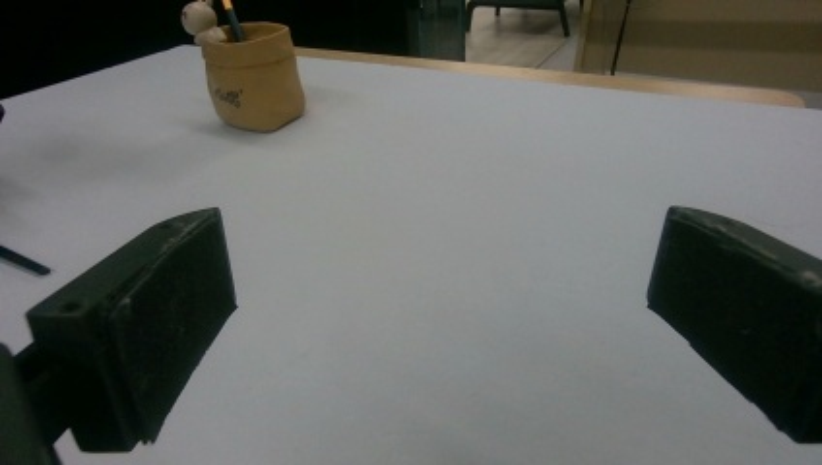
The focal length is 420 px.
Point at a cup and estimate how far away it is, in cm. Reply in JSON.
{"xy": [252, 80], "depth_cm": 34.6}
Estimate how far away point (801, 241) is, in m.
0.211
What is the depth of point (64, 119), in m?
0.446
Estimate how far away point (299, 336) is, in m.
0.193
